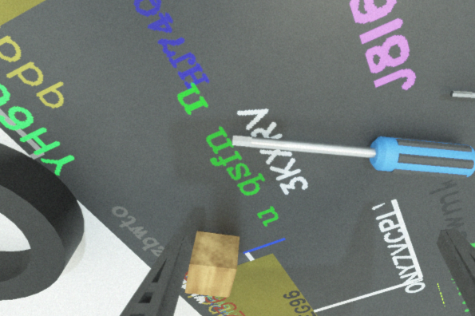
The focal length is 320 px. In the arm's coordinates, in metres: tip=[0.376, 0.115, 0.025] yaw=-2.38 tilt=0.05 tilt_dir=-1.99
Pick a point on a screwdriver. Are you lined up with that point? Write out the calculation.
Screwdriver: at (388, 154)
Going straight down, the gripper lands at: (298, 150)
Error right in the image ≈ 0.045 m
Error up in the image ≈ 0.007 m
Image right, in the arm's axes = (cos(yaw), sin(yaw)) = (cos(-2.38), sin(-2.38)) = (-0.724, -0.690)
Image up, in the arm's axes = (-sin(yaw), cos(yaw)) = (0.690, -0.724)
Move = error right × image right + error up × image up = 0.045 × (-0.724, -0.690) + 0.007 × (0.690, -0.724) = (-0.028, -0.036) m
New position = tip + move = (0.376, 0.115) + (-0.028, -0.036) = (0.348, 0.079) m
Distance to move = √((-0.028)² + (-0.036)²) = 0.046 m
Lined up (within 0.02 m)? 0.046 ≥ 0.02, so no
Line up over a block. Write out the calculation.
Block: at (212, 264)
Going straight down, the gripper lands at: (298, 150)
Error right in the image ≈ -0.056 m
Error up in the image ≈ -0.063 m
Image right, in the arm's axes = (cos(yaw), sin(yaw)) = (cos(-2.38), sin(-2.38)) = (-0.724, -0.690)
Image up, in the arm's axes = (-sin(yaw), cos(yaw)) = (0.690, -0.724)
Move = error right × image right + error up × image up = -0.056 × (-0.724, -0.690) + (-0.063) × (0.690, -0.724) = (-0.003, 0.084) m
New position = tip + move = (0.376, 0.115) + (-0.003, 0.084) = (0.373, 0.199) m
Distance to move = √((-0.003)² + 0.084²) = 0.084 m
Lined up to begin with (within 0.02 m)? 0.084 ≥ 0.02, so no
